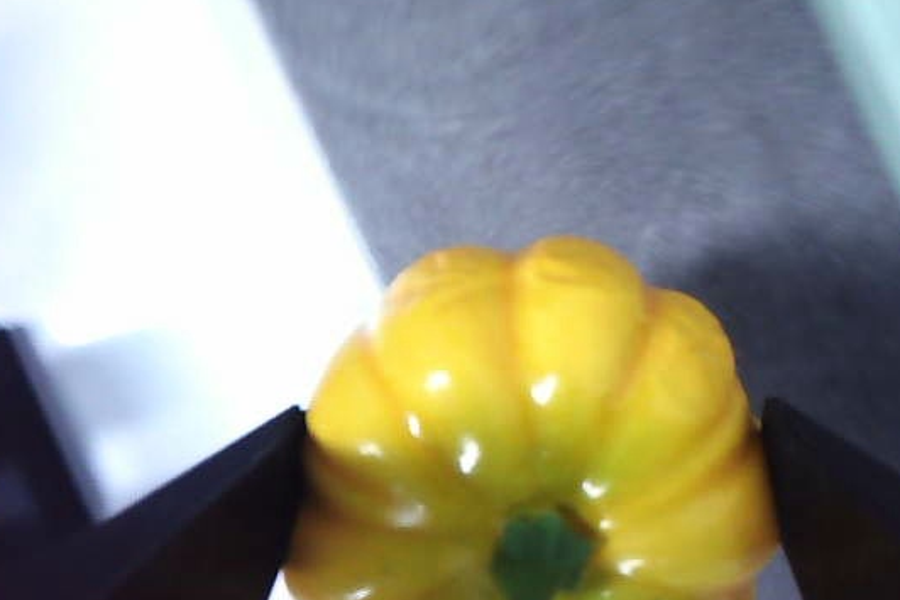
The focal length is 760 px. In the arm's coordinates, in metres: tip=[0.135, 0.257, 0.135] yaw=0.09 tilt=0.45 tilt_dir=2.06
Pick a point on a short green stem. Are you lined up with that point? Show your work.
Short green stem: at (535, 561)
Spot straight below the gripper: (538, 428)
Gap right in the image: about 0.004 m
Gap up in the image: about -0.012 m
Image right, in the arm's axes = (cos(yaw), sin(yaw)) = (cos(0.09), sin(0.09)) = (0.996, 0.090)
Image up, in the arm's axes = (-sin(yaw), cos(yaw)) = (-0.090, 0.996)
Move = gap right * image right + gap up * image up = 0.004 * (0.996, 0.090) + (-0.012) * (-0.090, 0.996) = (0.005, -0.012) m
New position = tip + move = (0.135, 0.257) + (0.005, -0.012) = (0.140, 0.245) m
Length of the move = sqrt(0.005^2 + (-0.012)^2) = 0.013 m
Lined up (within 0.02 m)? 0.013 < 0.02, so yes
